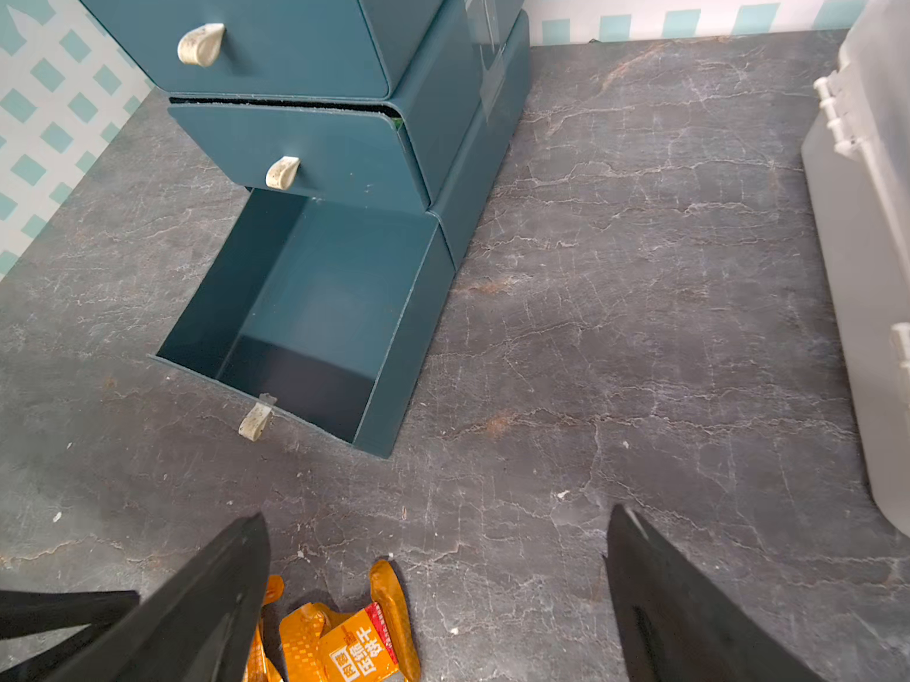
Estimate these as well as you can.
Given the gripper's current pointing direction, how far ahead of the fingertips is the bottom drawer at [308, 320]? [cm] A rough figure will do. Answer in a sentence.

Measured along the approach axis, the fingertips are short of the bottom drawer at [308, 320] by 25 cm.

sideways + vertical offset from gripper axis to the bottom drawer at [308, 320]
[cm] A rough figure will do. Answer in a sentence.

The alignment correction needed for the bottom drawer at [308, 320] in the gripper's own frame is 11 cm to the left and 6 cm down.

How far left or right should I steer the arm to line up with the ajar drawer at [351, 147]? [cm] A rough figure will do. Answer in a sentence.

The off-center distance of the ajar drawer at [351, 147] from the gripper centerline is 5 cm to the left.

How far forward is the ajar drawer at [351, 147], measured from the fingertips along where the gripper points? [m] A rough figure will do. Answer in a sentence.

The approach depth from the fingertips to the ajar drawer at [351, 147] is about 0.19 m.

